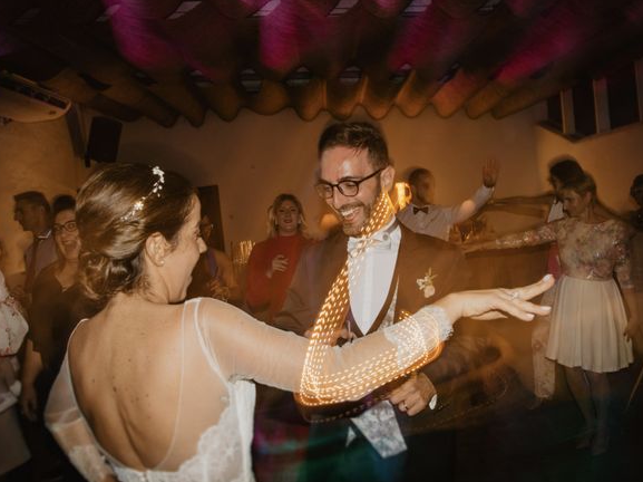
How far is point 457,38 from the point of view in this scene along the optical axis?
5077mm

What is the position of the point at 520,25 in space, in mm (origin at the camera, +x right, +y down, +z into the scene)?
(2055, -2224, 5098)

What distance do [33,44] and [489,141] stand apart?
7.69 m

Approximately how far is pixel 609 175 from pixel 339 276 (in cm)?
678

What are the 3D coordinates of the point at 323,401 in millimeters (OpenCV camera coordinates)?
(8, 585, 1791)

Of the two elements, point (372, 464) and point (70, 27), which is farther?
point (70, 27)

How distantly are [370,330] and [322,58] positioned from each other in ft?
13.2

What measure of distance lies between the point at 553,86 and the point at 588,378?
502cm

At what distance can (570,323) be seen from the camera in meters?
4.01

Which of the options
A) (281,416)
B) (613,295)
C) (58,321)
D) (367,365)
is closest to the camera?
(367,365)

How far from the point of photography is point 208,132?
9145 millimetres

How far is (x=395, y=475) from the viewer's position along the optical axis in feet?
6.75

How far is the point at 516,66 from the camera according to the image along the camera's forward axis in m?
6.30

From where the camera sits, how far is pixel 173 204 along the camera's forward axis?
1.48m

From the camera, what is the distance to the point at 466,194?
9.30m

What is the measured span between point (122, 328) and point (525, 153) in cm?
936

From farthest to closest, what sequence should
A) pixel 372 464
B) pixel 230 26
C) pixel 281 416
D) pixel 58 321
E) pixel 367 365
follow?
pixel 230 26, pixel 58 321, pixel 281 416, pixel 372 464, pixel 367 365

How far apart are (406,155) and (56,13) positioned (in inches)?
261

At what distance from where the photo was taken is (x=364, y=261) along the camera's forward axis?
93.5 inches

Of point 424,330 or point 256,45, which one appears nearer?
point 424,330

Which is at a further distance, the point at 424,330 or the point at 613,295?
the point at 613,295

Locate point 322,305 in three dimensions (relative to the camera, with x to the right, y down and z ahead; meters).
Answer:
(0.00, 0.30, 2.28)

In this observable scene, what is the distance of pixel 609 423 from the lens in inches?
151
